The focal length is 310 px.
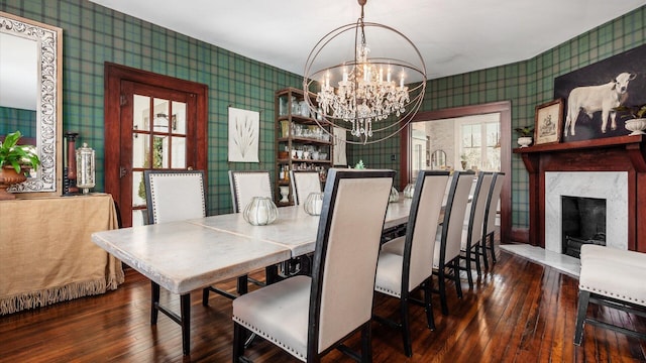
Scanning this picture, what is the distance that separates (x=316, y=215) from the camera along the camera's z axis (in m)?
2.13

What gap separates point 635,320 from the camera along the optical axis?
211cm

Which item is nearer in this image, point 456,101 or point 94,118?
point 94,118

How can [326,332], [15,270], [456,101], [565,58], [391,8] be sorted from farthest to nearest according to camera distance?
[456,101], [565,58], [391,8], [15,270], [326,332]

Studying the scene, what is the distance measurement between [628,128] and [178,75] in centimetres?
456

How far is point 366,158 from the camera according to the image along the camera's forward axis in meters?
6.08

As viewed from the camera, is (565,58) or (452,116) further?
(452,116)

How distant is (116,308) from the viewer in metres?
2.28

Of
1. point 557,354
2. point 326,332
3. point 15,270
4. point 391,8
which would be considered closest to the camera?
point 326,332

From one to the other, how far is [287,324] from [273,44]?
3.47 meters

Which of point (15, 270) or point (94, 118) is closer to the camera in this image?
point (15, 270)

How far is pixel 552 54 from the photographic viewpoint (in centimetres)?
394

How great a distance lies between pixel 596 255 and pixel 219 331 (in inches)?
97.5

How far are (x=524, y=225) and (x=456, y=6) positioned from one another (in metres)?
3.20

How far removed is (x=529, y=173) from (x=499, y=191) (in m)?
1.36

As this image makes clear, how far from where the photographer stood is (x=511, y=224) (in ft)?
14.9

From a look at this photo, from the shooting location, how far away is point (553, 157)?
3.93 m

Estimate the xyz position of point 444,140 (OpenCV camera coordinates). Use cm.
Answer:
(309, -104, 790)

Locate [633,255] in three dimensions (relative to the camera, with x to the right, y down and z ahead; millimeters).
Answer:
(2049, 490, 2051)

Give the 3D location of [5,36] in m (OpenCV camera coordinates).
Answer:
(-2.49, -1.14, 2.44)

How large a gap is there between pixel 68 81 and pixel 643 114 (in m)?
5.13

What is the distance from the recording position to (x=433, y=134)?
8039 millimetres

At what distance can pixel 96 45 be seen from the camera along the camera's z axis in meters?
2.92
